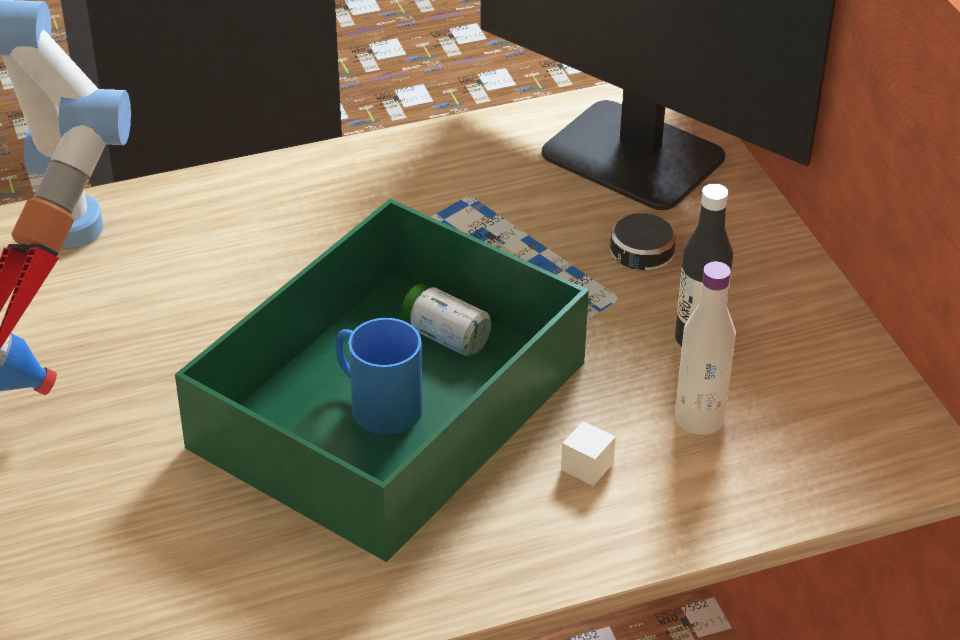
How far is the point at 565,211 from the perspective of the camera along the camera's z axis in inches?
101.15

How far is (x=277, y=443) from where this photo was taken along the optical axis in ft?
6.889

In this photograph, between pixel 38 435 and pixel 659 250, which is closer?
pixel 38 435

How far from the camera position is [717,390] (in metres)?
2.209

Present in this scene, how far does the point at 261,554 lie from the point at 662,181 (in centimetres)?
83.3

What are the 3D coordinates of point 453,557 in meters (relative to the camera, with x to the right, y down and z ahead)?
(-0.029, 0.264, 2.107)

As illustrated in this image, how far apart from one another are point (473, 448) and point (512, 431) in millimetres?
88

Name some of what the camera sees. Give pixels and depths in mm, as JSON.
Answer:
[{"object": "jar", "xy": [446, 319], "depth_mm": 2320}, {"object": "mug", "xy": [383, 374], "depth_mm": 2180}]

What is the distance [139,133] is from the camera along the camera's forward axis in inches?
131.31

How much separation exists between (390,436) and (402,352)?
102 mm

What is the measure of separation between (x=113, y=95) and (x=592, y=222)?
683mm

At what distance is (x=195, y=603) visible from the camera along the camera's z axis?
2056mm

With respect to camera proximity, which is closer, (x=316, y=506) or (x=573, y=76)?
(x=316, y=506)

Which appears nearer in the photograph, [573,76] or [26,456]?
[26,456]

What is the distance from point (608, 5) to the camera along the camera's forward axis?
2.531m

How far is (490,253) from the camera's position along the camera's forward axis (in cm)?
232.6

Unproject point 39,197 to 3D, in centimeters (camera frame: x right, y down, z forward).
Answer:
(-51.2, -14.2, 219.9)

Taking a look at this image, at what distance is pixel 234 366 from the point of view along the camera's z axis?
2.236 metres
